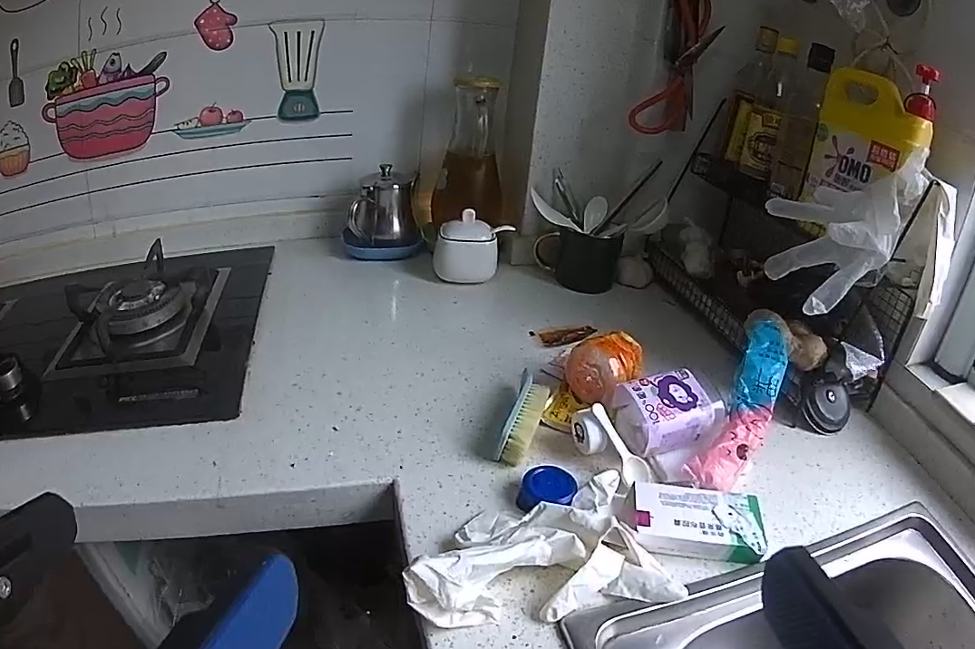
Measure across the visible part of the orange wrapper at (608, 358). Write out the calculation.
Actual span ≈ 7.8 cm
Opposite edges: (571, 394), (632, 337)
Span in pixels = √((632 − 571)² + (394 − 337)²) = 83 px
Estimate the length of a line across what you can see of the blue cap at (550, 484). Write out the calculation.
Actual span ≈ 4.7 cm
Opposite edges: (517, 492), (576, 479)
Span in pixels = √((576 − 517)² + (492 − 479)²) = 60 px
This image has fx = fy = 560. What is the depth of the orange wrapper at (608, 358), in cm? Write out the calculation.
Depth = focal length × actual span / span in pixels = 560 × 7.8 / 83 = 52.6 cm
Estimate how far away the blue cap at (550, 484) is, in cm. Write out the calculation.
Depth = focal length × actual span / span in pixels = 560 × 4.7 / 60 = 43.9 cm
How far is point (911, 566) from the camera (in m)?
0.408
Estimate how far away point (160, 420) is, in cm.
42.8
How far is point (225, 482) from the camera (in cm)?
39.1
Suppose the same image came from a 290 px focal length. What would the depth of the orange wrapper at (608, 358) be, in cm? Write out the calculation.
Depth = focal length × actual span / span in pixels = 290 × 7.8 / 83 = 27.3 cm
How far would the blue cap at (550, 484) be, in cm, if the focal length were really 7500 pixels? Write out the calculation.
Depth = focal length × actual span / span in pixels = 7500 × 4.7 / 60 = 587.5 cm
